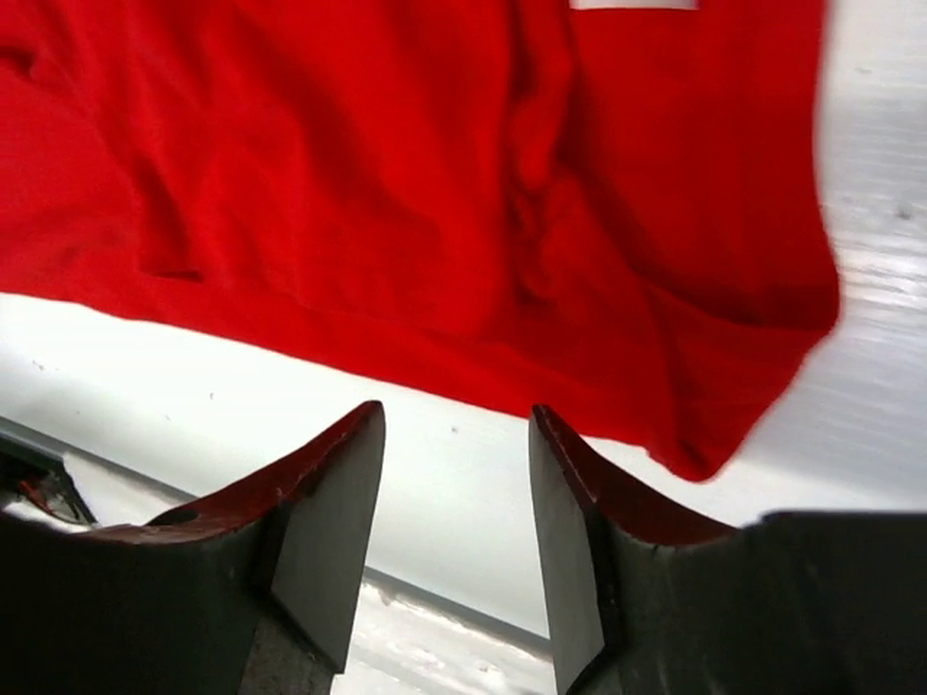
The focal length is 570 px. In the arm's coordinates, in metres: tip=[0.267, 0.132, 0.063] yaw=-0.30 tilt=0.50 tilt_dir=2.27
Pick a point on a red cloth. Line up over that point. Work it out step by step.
Red cloth: at (494, 203)
Where the gripper would land: (509, 341)
Error right in the image: about -0.001 m
Error up in the image: about 0.049 m
Image right, in the arm's axes = (cos(yaw), sin(yaw)) = (cos(-0.30), sin(-0.30)) = (0.955, -0.296)
Image up, in the arm's axes = (-sin(yaw), cos(yaw)) = (0.296, 0.955)
Move = error right * image right + error up * image up = -0.001 * (0.955, -0.296) + 0.049 * (0.296, 0.955) = (0.014, 0.047) m
Goal = tip + move = (0.267, 0.132) + (0.014, 0.047) = (0.281, 0.179) m
Length of the move = sqrt(0.014^2 + 0.047^2) = 0.049 m
Lined up to begin with (within 0.02 m)? 0.049 >= 0.02, so no
